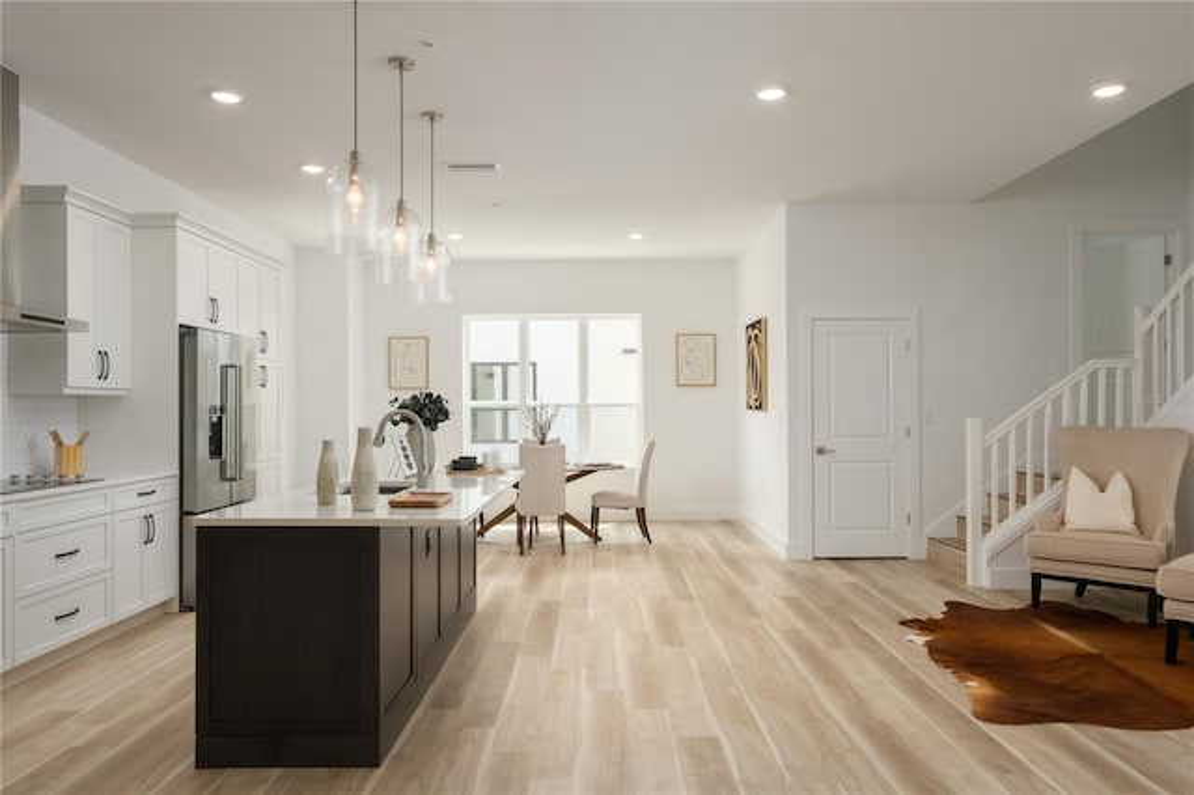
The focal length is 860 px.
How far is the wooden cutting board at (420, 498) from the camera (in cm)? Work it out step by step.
Opposite edges: (388, 499), (451, 499)
True size ≈ 23.3 cm
Apparent size = 451 − 388 = 63 px
Distance = focal length × true size / apparent size = 860 × 23.3 / 63 = 318.1 cm
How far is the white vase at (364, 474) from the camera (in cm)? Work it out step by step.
Opposite edges: (364, 426), (364, 511)
True size ≈ 30.3 cm
Apparent size = 511 − 426 = 85 px
Distance = focal length × true size / apparent size = 860 × 30.3 / 85 = 306.6 cm
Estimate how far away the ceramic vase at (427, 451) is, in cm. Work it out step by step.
Opposite edges: (418, 426), (427, 474)
True size ≈ 23.1 cm
Apparent size = √((427 − 418)² + (474 − 426)²) = 49 px
Distance = focal length × true size / apparent size = 860 × 23.1 / 49 = 405.4 cm
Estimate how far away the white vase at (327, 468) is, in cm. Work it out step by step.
Opposite edges: (327, 439), (327, 506)
True size ≈ 25.3 cm
Apparent size = 506 − 439 = 67 px
Distance = focal length × true size / apparent size = 860 × 25.3 / 67 = 324.7 cm
